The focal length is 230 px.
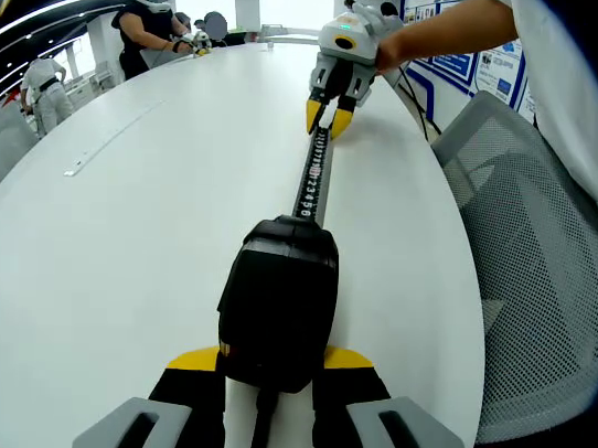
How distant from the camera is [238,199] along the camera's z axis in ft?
0.760

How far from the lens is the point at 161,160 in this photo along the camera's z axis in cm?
27.4

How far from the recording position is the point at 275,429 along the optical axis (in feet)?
0.330

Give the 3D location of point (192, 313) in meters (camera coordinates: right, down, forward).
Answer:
(-0.078, 0.066, 0.151)

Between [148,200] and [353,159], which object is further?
[353,159]

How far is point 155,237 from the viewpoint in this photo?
19.2 centimetres

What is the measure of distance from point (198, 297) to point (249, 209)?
0.099m

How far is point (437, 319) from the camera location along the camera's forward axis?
0.537ft

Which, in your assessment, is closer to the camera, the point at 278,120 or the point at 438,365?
the point at 438,365

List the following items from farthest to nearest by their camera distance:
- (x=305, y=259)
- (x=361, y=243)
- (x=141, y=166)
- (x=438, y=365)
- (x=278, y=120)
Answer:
1. (x=278, y=120)
2. (x=141, y=166)
3. (x=361, y=243)
4. (x=438, y=365)
5. (x=305, y=259)

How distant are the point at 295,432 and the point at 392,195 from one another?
24.8 centimetres

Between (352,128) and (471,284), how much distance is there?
29.4 cm

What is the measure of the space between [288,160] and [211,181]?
0.318 feet

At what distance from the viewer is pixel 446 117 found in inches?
79.33

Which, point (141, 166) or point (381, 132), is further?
point (381, 132)

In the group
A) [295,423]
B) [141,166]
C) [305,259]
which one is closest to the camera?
[305,259]

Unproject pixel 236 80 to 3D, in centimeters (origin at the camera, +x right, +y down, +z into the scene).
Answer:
(-16.6, -41.3, 55.7)

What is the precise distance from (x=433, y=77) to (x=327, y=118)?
286.1 cm

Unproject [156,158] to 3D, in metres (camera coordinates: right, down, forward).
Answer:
(-0.200, -0.098, 0.278)

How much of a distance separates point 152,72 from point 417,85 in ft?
10.055

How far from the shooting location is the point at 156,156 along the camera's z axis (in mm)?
282

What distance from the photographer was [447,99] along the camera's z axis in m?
1.917

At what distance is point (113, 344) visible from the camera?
120 millimetres
